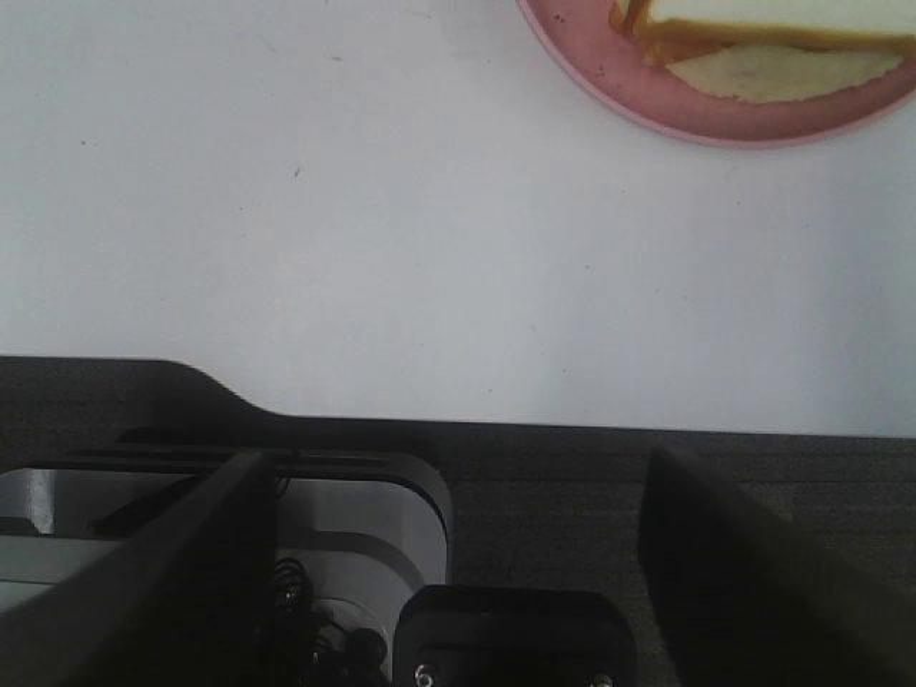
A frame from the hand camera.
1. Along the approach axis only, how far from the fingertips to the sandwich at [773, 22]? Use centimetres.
17.8
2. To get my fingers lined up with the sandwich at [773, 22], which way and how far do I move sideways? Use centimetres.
right: 11.8
